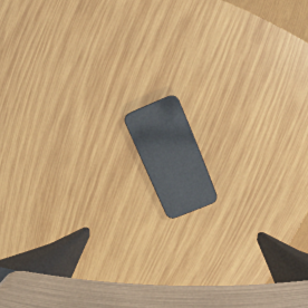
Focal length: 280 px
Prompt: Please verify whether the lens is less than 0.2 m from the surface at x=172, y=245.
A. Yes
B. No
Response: B

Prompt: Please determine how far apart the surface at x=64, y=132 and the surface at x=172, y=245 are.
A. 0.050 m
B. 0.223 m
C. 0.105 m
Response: B

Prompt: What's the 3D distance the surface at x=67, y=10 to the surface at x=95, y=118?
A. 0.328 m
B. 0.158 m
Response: B

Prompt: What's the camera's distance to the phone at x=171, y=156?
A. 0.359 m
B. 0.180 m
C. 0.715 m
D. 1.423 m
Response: A

